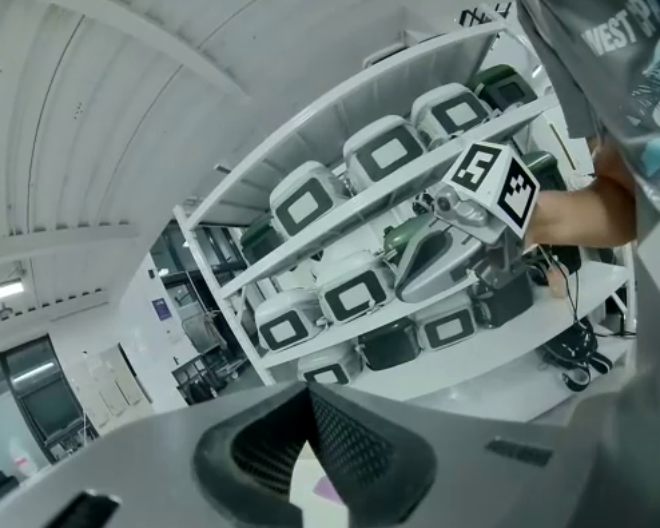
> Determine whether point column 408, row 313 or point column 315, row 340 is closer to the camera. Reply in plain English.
Point column 408, row 313, by the look of it.
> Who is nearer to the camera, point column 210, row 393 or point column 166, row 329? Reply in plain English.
Point column 210, row 393 is closer.
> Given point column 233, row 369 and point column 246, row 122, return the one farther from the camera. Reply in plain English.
Point column 233, row 369 is the farther one.
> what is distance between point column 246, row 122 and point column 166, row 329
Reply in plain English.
Around 3.79 metres.
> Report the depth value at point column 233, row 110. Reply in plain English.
1.43 metres.
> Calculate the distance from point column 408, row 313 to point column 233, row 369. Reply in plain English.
About 3.81 metres, straight-line.
